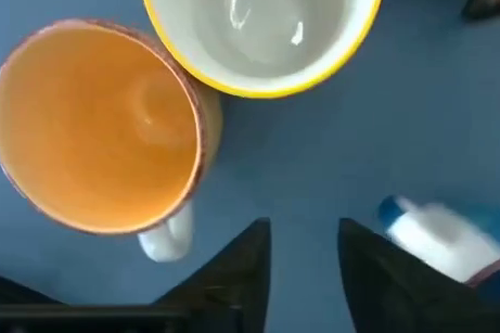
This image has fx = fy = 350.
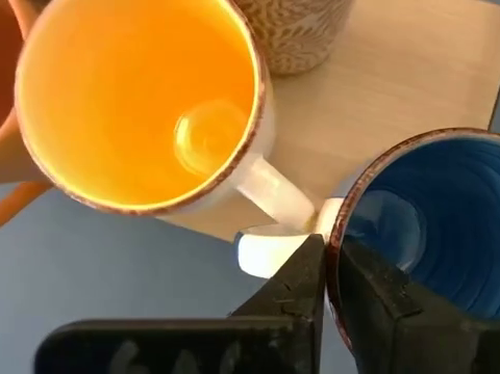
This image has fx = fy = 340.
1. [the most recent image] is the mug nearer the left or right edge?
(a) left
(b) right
(b) right
